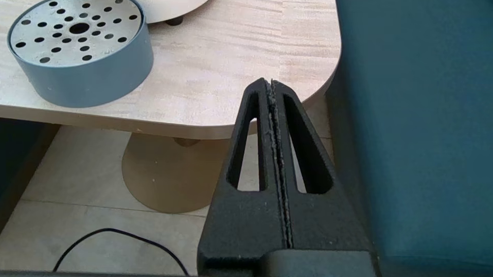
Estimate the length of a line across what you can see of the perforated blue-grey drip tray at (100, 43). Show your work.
Real size ~ 11.0 cm
Endpoints: (21, 67), (147, 29)
Apparent size = sqrt((147 - 21)**2 + (67 - 29)**2) = 132 px
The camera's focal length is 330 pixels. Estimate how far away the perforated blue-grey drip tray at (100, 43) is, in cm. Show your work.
Distance = focal length * real size / apparent size = 330 * 11.0 / 132 = 27.5 cm
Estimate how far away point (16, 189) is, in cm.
97.0
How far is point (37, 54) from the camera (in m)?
0.28
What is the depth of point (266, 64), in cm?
34.6
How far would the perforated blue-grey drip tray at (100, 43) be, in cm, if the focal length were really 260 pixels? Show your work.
Distance = focal length * real size / apparent size = 260 * 11.0 / 132 = 21.7 cm
